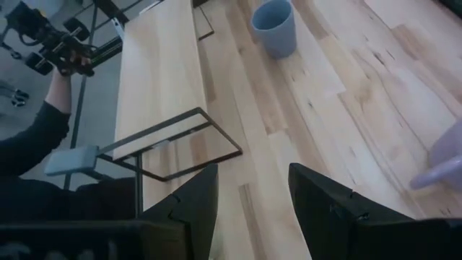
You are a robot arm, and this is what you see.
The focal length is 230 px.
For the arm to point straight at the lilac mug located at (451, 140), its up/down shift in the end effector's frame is 2 in down.
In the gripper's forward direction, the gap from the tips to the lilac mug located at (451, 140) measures 7 in.
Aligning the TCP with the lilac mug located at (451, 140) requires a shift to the right.
